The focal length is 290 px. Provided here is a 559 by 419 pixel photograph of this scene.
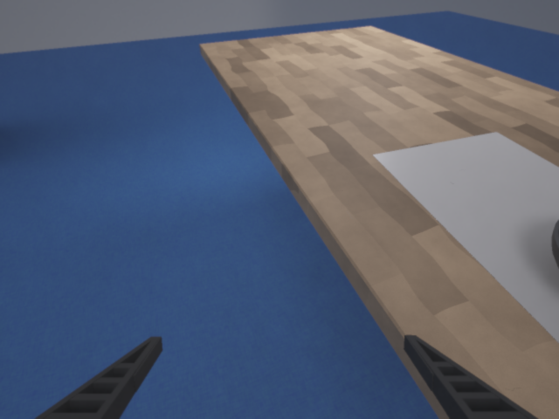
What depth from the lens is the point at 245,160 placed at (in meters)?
1.66

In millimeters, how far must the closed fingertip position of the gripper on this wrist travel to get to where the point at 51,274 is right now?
1317

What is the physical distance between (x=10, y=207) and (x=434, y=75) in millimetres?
1803

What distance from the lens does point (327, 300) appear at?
1009 mm

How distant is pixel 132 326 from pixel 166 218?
503 millimetres

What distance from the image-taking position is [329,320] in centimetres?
95.6

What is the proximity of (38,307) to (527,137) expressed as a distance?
1402 mm

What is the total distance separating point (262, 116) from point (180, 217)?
0.94 meters

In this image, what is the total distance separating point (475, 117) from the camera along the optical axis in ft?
1.62

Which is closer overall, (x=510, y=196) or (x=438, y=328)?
(x=438, y=328)

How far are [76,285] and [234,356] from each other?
659 millimetres

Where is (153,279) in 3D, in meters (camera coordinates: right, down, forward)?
(-0.468, 0.261, 1.079)

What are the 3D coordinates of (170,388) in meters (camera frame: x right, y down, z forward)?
(-0.306, 0.502, 0.817)

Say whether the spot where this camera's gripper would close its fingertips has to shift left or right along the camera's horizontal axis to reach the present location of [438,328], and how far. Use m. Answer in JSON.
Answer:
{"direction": "right", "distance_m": 0.122}

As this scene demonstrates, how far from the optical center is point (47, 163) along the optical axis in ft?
5.42

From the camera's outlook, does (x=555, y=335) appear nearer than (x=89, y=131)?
Yes

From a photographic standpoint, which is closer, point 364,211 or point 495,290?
point 495,290

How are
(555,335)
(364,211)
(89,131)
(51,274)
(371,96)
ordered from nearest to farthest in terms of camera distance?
(555,335), (364,211), (371,96), (51,274), (89,131)

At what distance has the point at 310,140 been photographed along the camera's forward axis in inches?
17.41

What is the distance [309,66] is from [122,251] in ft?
3.27

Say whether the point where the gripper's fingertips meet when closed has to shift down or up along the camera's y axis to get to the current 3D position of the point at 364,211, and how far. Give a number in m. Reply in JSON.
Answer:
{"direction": "up", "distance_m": 0.055}

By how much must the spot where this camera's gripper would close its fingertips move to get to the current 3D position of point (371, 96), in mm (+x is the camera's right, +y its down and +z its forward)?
(177, -276, 436)

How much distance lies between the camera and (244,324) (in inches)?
37.41

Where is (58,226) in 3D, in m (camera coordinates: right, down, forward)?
(-0.979, 0.075, 1.285)

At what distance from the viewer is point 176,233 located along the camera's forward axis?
1.25 metres

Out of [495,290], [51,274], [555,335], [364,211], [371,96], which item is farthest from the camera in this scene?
[51,274]

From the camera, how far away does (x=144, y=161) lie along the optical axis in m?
1.66
